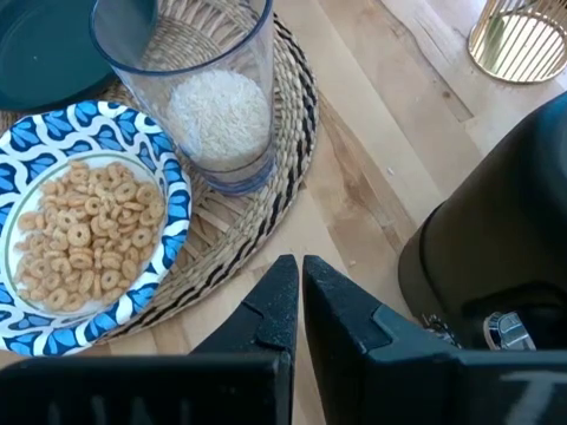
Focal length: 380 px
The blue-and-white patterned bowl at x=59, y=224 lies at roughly 272 mm from the camera.
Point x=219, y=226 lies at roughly 285 mm from the camera.
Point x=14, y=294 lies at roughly 265 mm from the camera.
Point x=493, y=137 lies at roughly 297 mm from the camera.
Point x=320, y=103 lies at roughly 323 mm from the camera.
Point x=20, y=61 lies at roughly 361 mm from the camera.
